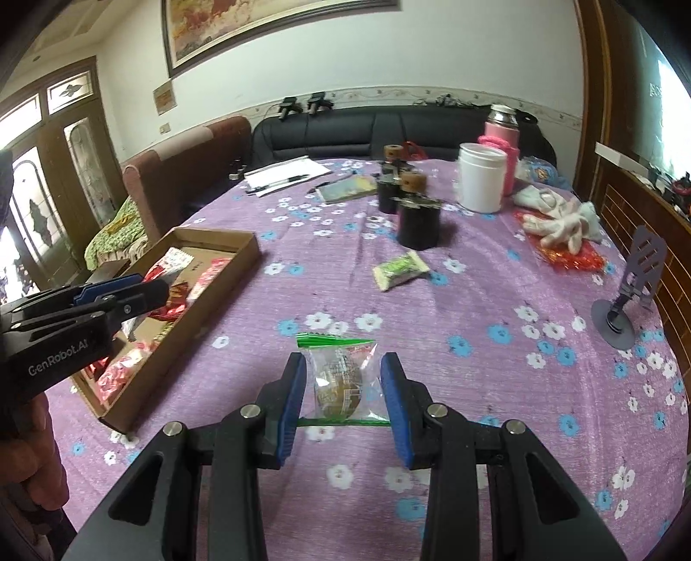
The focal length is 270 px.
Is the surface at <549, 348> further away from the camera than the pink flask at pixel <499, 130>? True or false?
false
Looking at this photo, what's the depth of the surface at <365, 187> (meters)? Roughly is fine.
0.49 m
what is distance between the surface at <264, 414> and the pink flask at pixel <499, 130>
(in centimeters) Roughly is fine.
54 cm
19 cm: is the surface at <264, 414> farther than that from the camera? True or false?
false
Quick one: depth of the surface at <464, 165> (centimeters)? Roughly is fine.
36 cm
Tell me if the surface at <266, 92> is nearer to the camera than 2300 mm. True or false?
true
